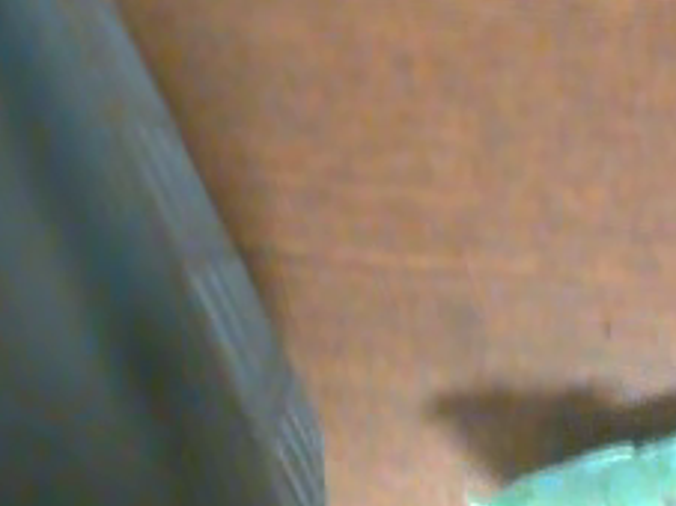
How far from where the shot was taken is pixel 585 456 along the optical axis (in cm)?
32.3

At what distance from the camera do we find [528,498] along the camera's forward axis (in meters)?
0.297

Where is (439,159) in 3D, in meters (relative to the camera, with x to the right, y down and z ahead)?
(0.034, -0.032, 0.320)

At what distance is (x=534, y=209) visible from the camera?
319 millimetres

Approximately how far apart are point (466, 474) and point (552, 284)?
70 mm

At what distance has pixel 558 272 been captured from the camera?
32.0 cm

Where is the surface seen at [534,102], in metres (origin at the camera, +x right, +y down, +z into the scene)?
(0.066, -0.050, 0.317)

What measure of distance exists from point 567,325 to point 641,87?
0.271ft

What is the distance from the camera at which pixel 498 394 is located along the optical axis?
0.324 meters

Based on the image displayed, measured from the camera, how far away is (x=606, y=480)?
0.977 ft

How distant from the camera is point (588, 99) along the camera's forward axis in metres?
0.315

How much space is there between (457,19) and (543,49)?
0.030 meters

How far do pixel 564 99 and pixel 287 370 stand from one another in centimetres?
12.8

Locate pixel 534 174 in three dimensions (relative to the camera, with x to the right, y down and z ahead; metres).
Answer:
(0.066, -0.026, 0.318)

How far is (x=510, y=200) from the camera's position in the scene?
320mm

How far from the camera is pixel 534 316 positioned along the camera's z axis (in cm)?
32.2

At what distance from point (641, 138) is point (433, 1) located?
8.3 cm
